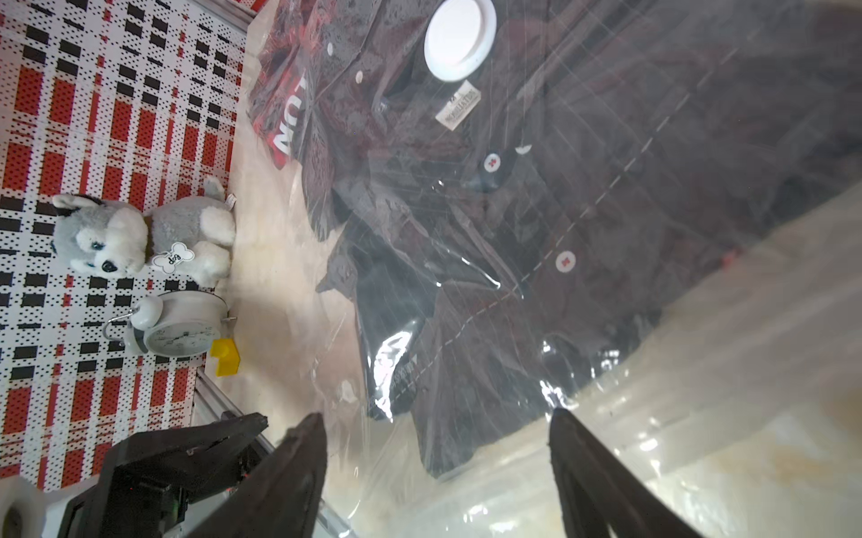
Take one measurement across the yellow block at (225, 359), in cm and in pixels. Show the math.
True span ≈ 6.2 cm
Edge pixels: (220, 339), (230, 375)
Apparent span = √((230 - 220)² + (375 - 339)²) = 37 px
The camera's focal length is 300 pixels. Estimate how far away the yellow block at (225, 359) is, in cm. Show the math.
Depth = focal length · true span / apparent span = 300 · 6.2 / 37 = 50.3 cm
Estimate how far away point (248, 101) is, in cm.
52.0
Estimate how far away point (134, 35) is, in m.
0.568
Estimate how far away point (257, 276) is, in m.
0.496
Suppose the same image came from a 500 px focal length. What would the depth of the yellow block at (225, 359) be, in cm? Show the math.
Depth = focal length · true span / apparent span = 500 · 6.2 / 37 = 83.8 cm
